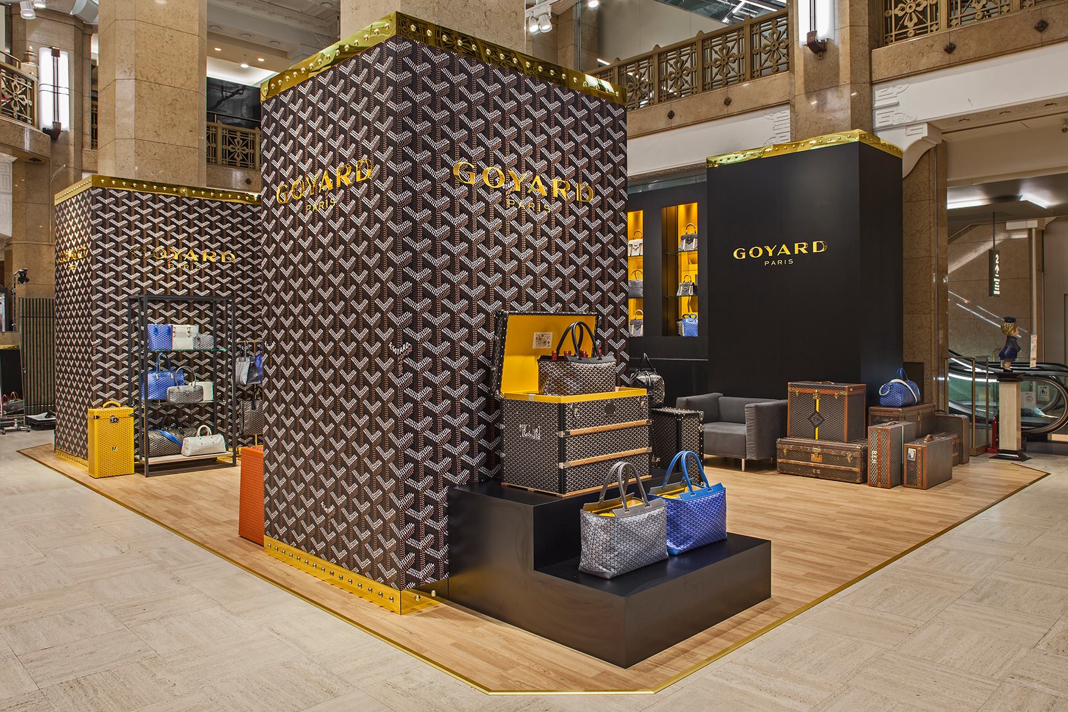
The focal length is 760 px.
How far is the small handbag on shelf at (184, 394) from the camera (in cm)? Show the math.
Opposite edges: (166, 396), (203, 392)
True size ≈ 38.5 cm
Size in pixels = √((203 − 166)² + (396 − 392)²) = 37 px
Depth = focal length × true size / size in pixels = 760 × 38.5 / 37 = 790.8 cm
